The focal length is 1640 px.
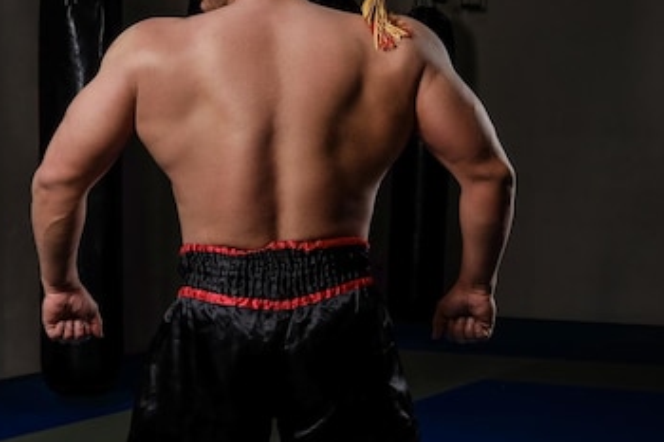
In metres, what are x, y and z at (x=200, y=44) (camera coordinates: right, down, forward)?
(-0.20, -0.26, 2.42)

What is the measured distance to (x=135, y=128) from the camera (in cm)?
252

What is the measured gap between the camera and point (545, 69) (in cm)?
1011

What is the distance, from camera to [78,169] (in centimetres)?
246

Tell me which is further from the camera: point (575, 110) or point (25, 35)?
point (575, 110)

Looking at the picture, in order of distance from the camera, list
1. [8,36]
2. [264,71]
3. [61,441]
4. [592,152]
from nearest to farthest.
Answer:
[264,71]
[61,441]
[8,36]
[592,152]

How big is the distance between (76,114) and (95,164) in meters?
0.08

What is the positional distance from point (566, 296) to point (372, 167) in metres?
7.72

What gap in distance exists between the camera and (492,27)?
403 inches

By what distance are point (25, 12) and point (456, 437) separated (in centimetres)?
272

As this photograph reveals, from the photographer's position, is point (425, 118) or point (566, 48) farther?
point (566, 48)

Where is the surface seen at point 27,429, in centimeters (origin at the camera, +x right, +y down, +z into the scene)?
(-111, 76, 594)

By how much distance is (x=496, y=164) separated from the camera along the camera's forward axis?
8.40ft

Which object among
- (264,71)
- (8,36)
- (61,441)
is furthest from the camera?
(8,36)

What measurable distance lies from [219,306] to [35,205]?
33cm

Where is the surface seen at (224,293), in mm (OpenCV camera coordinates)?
(-160, 108, 2447)

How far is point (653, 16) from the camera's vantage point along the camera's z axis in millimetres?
9823

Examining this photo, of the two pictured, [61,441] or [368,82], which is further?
[61,441]

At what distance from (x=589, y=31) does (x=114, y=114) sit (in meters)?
7.84

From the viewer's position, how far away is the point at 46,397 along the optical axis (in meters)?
6.65

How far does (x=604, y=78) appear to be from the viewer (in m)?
9.96

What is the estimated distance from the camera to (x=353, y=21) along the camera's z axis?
2.47 metres

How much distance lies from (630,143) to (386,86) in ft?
25.0
